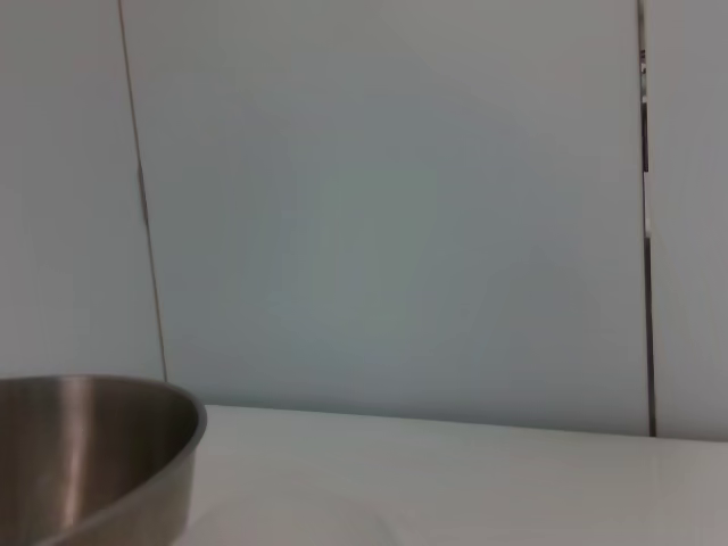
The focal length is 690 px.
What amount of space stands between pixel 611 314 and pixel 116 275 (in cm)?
42.3

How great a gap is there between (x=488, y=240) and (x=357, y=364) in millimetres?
148

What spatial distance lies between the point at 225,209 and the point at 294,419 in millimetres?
179

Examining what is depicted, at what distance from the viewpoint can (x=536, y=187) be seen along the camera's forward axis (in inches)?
18.28

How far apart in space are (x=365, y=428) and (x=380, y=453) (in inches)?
1.80

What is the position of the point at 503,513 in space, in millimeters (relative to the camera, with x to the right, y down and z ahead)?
(73, 133, 387)

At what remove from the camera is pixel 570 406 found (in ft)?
1.602

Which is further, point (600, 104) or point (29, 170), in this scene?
point (29, 170)

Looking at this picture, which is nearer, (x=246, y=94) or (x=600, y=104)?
(x=600, y=104)

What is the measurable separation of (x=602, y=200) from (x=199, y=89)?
321 mm

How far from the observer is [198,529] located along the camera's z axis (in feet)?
1.275

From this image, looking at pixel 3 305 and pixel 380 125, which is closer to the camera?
pixel 380 125

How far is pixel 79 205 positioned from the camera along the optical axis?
2.051ft

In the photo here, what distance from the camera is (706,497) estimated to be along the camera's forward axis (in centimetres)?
38.8

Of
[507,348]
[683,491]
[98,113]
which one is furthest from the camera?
[98,113]

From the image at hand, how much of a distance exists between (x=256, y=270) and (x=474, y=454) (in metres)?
0.231

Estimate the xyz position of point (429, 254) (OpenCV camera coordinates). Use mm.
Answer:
(42, -15, 504)

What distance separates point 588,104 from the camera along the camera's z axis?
1.446ft

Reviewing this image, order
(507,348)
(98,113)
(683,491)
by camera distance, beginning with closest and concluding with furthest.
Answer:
(683,491), (507,348), (98,113)

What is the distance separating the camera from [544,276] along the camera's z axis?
1.558ft

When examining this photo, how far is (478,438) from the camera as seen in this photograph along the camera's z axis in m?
0.484

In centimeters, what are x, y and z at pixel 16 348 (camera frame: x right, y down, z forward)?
(-35.3, 7.4, 69.2)

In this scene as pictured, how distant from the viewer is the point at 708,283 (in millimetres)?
435
